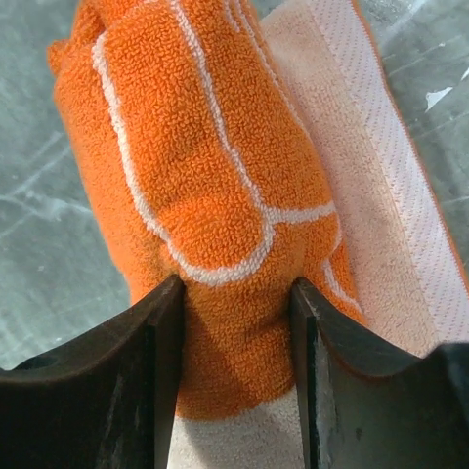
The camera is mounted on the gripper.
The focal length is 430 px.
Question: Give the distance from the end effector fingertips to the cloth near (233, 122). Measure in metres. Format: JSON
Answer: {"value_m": 0.057}

